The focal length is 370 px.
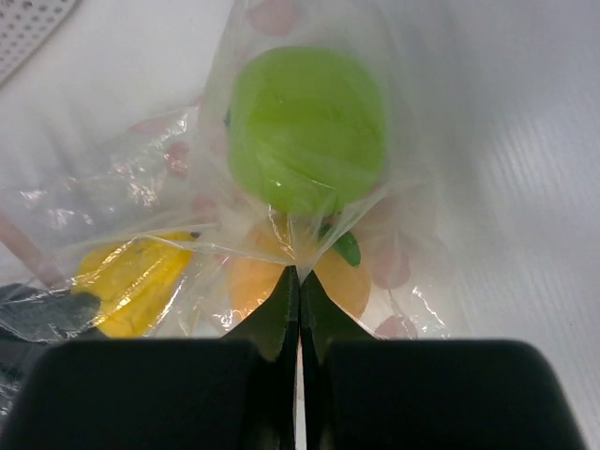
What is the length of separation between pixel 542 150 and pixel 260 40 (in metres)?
0.168

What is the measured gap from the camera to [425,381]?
0.032 m

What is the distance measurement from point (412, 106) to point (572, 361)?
0.167m

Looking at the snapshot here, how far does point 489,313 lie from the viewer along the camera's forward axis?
21.3cm

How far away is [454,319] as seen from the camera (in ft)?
0.730

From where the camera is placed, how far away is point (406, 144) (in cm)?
20.4

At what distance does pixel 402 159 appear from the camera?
20.7 centimetres

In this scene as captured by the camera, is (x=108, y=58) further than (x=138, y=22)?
Yes

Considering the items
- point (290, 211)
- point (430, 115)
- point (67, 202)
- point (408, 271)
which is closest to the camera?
point (290, 211)

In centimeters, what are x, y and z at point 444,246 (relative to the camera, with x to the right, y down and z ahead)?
(8.2, 1.0, 21.2)

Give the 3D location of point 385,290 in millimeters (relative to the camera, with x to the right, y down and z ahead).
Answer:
(50, 37, 224)

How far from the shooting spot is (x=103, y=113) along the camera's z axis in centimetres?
29.3

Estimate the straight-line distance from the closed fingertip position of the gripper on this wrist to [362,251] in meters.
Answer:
0.078

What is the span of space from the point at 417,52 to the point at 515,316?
0.509ft

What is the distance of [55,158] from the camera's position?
33.3cm

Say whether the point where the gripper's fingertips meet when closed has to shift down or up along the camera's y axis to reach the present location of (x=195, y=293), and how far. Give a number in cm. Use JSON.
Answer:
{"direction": "down", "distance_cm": 3.0}

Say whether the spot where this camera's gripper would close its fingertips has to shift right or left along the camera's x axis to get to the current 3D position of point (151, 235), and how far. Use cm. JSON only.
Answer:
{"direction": "left", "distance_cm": 10.9}

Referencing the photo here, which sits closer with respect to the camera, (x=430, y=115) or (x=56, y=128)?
(x=430, y=115)

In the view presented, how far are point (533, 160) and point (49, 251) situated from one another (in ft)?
1.260

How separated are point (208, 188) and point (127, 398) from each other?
235 millimetres

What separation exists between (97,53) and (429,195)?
265mm

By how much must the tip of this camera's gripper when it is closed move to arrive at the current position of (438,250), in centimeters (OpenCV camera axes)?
(8.0, -0.7, 6.5)

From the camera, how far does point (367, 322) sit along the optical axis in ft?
0.762

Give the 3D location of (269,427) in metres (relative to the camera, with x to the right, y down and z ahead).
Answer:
(-0.005, 0.031, 0.057)

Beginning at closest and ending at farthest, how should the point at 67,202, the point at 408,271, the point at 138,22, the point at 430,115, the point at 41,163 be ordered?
the point at 430,115 → the point at 408,271 → the point at 138,22 → the point at 67,202 → the point at 41,163

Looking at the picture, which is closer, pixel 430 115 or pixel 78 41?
pixel 430 115

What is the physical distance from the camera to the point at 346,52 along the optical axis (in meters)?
0.203
